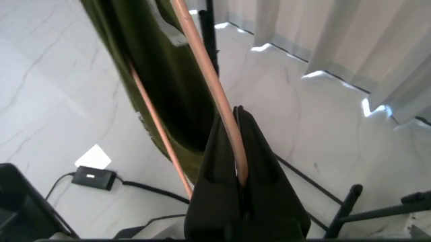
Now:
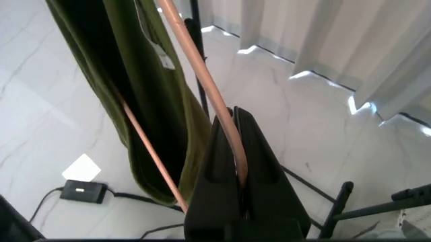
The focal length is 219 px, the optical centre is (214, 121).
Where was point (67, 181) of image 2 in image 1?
[79, 167]
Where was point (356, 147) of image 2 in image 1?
[368, 150]
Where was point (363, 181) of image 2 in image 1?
[373, 184]
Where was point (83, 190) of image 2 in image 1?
[93, 176]
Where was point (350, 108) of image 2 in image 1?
[364, 110]
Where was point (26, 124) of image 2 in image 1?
[44, 110]
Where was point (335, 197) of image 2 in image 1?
[342, 200]
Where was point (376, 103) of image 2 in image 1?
[391, 106]
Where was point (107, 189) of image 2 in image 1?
[116, 177]
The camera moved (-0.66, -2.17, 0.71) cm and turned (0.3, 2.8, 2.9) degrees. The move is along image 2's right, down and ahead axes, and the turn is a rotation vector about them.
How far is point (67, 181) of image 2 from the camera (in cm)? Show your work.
Same point in image 1: (79, 167)
Lens distortion: small
With the camera's turn undone = (79, 167) rotated by (-0.3, -2.8, -2.9) degrees = (66, 177)
Shift in y = 177 − 181 = -4 px, too small to triangulate
Estimated depth ≈ 113.1 cm
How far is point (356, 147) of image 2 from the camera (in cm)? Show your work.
Same point in image 1: (368, 150)
Lens distortion: small
With the camera's turn undone = (368, 150) rotated by (-0.3, -2.8, -2.9) degrees = (354, 143)
Shift in y = 143 − 147 = -4 px, too small to triangulate
Estimated depth ≈ 118.5 cm
